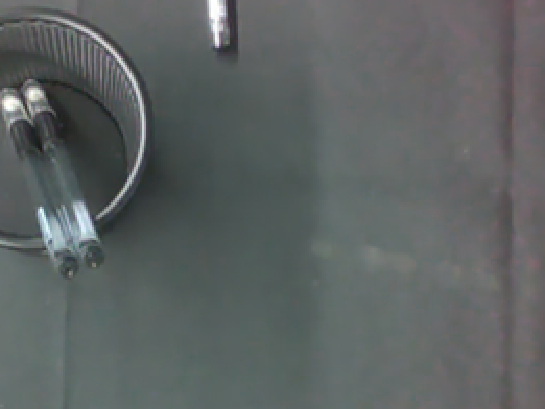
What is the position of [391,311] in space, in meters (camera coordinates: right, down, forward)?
(0.055, 0.050, 0.448)

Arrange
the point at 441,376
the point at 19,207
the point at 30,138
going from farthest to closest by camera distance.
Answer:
1. the point at 441,376
2. the point at 19,207
3. the point at 30,138

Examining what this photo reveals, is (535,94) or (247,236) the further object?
(535,94)

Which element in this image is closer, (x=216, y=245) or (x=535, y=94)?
(x=216, y=245)

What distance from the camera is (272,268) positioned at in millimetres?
441

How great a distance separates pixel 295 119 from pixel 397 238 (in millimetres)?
73

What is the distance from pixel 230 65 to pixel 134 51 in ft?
0.150

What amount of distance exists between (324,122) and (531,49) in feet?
0.347

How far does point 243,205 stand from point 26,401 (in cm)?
13.5

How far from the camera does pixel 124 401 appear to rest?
42.2cm

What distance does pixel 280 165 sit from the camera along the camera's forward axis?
448 mm

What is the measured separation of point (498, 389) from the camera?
0.452 m

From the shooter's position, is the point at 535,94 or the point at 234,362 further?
the point at 535,94

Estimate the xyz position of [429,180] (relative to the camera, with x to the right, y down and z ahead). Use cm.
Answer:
(7.3, -1.1, 45.9)

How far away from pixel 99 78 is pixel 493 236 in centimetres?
20.0

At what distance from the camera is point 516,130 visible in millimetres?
469

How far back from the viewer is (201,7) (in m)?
0.451

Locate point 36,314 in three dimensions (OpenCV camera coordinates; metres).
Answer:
(-0.107, 0.050, 0.419)

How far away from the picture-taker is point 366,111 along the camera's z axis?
1.502 ft

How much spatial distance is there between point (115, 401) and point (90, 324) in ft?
0.122

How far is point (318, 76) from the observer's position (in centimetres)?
45.6

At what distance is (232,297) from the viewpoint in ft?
1.432

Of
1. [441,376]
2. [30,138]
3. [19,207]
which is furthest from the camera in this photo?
[441,376]
